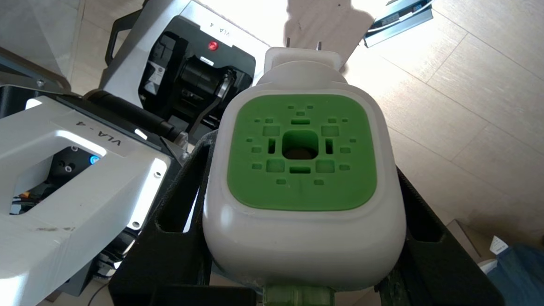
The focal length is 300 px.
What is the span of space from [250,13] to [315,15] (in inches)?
2.85

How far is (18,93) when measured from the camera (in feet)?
1.231

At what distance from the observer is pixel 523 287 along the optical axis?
0.893 meters

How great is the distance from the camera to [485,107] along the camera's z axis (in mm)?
1085

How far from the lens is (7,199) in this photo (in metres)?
0.312

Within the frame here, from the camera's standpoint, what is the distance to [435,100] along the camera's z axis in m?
1.091

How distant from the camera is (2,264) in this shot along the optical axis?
0.200 metres

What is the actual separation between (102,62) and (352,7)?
1106 mm

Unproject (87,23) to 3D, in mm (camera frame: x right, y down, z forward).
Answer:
(-667, -469, 1069)

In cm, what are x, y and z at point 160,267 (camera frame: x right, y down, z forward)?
(-2.6, 2.7, 6.9)

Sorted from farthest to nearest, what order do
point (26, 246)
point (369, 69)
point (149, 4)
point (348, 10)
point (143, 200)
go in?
point (369, 69)
point (149, 4)
point (143, 200)
point (348, 10)
point (26, 246)

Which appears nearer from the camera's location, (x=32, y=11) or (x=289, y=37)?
(x=289, y=37)

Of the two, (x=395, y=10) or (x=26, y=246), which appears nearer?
(x=26, y=246)

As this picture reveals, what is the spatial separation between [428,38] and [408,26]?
9.2 cm

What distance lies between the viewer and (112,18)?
105.4cm

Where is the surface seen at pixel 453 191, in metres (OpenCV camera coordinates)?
(0.761, 0.163, 1.270)

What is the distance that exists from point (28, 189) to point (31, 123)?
12.6 centimetres

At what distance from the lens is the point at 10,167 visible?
293 mm

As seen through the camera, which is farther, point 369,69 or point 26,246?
point 369,69

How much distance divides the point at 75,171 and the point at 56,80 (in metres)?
0.961

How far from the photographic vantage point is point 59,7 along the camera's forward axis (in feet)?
3.439

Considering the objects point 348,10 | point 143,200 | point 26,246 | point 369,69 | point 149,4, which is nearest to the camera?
point 26,246

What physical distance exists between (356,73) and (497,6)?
44.6 cm
